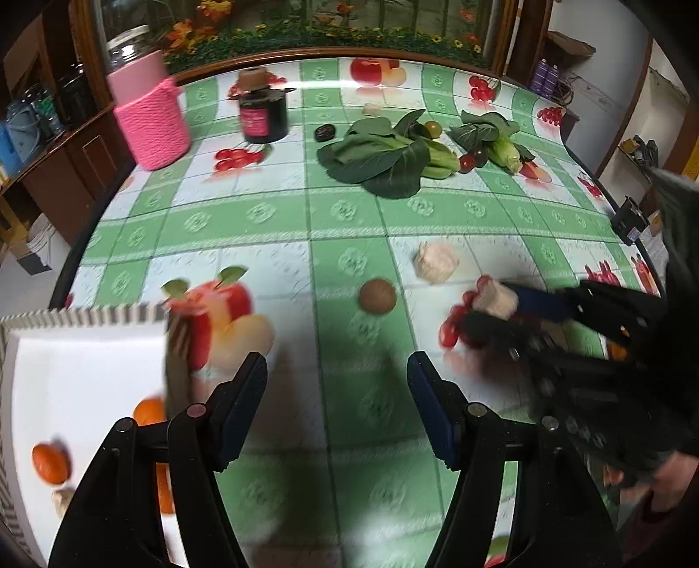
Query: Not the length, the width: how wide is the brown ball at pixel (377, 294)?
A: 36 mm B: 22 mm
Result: B
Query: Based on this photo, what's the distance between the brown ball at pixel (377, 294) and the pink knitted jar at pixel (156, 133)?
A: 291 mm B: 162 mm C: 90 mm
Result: A
